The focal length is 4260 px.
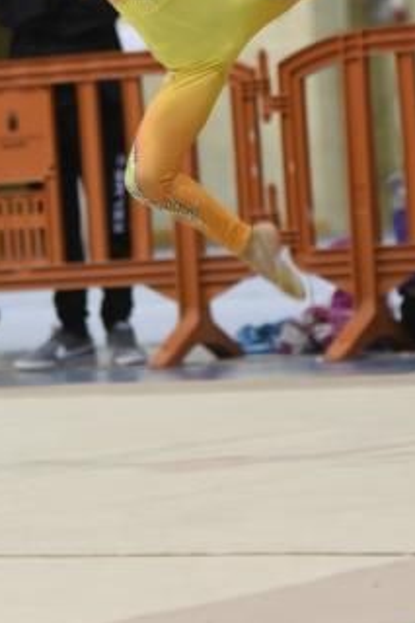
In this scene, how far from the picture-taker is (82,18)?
17656 mm

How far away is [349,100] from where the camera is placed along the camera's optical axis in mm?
16725

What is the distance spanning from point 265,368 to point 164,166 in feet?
11.4

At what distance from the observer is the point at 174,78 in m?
12.6

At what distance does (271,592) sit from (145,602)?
0.72ft

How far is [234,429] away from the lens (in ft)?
39.7

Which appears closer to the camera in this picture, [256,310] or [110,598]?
[110,598]

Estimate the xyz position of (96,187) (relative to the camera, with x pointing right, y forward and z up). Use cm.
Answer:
(-45, 1738, 51)

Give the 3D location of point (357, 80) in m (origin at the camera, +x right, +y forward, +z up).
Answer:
(0.59, 16.72, 0.91)

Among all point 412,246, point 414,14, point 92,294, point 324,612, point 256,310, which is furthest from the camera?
point 414,14

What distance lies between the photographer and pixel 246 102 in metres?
17.2

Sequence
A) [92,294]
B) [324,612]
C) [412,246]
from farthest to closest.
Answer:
1. [92,294]
2. [412,246]
3. [324,612]

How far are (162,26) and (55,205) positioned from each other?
205 inches

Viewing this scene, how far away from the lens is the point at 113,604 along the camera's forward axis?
724 centimetres

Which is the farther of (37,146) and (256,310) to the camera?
(256,310)

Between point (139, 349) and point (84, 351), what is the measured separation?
0.74ft

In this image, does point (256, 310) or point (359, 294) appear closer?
point (359, 294)

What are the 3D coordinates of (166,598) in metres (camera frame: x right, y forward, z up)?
(-0.07, 7.28, -0.49)

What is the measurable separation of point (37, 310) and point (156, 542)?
53.8 ft

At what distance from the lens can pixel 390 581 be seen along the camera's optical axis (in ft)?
24.1

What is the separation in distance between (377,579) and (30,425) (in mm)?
5523

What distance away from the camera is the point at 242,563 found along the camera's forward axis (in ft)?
25.8

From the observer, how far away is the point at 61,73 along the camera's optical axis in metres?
17.4
